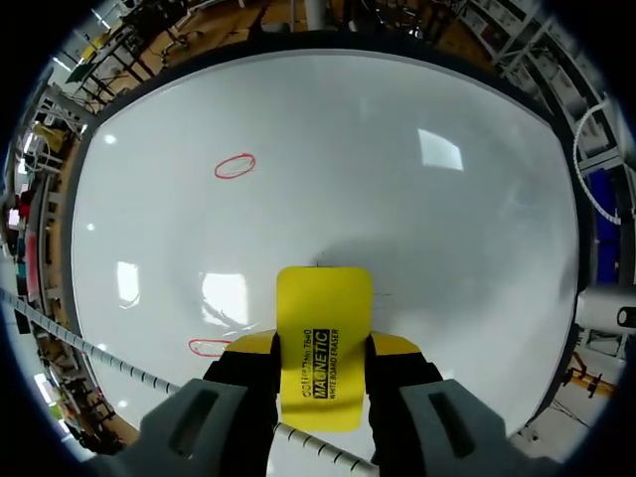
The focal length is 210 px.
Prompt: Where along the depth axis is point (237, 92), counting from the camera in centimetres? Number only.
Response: 15.9

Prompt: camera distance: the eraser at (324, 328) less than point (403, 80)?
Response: Yes.

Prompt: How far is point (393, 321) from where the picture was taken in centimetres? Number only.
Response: 14.7

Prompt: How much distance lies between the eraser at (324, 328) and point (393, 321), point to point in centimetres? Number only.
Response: 8.0

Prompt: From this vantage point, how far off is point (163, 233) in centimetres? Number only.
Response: 15.4

